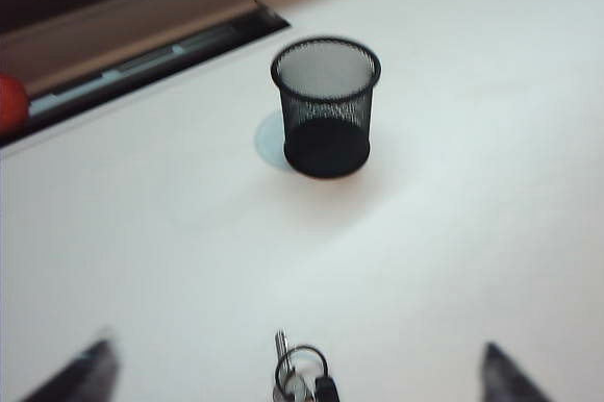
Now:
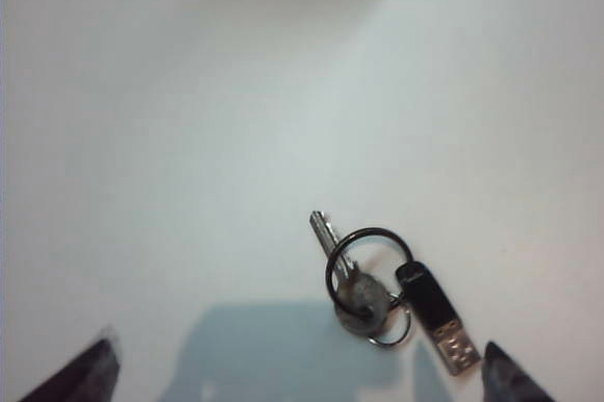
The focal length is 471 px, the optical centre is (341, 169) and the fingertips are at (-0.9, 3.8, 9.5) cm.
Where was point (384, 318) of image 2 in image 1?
out of view
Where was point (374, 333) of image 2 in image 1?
out of view
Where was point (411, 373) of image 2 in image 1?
out of view
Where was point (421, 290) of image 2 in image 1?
[326, 394]
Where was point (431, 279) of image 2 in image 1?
[334, 389]
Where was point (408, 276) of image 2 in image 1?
[321, 384]
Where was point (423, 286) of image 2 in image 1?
[328, 392]
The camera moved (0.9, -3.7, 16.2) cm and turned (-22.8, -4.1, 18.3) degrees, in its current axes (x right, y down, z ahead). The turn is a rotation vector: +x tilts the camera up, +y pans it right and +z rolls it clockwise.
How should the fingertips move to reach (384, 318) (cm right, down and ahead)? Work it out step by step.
Same point in image 1: out of view, so can't triangulate
Depth by eye ≈ 17.8 cm
Right of the camera = (x - centre x) × depth / focal length = (384 - 341) × 17.8 / 471 = 1.6 cm
Down from the camera = (y - centre y) × depth / focal length = (318 - 169) × 17.8 / 471 = 5.6 cm
From the fingertips = (right, down, depth) - fingertips = (1.6, 5.6, 17.8) - (-0.9, 3.8, 9.5) = (2.5, 1.8, 8.3) cm
Between the fingers? no
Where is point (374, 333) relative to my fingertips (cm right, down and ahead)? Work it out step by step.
Same point in image 1: out of view, so can't triangulate
Depth by eye ≈ 18.3 cm
Right of the camera = (x - centre x) × depth / focal length = (374 - 341) × 18.3 / 471 = 1.3 cm
Down from the camera = (y - centre y) × depth / focal length = (333 - 169) × 18.3 / 471 = 6.4 cm
From the fingertips = (right, down, depth) - fingertips = (1.3, 6.4, 18.3) - (-0.9, 3.8, 9.5) = (2.2, 2.6, 8.8) cm
Between the fingers? no
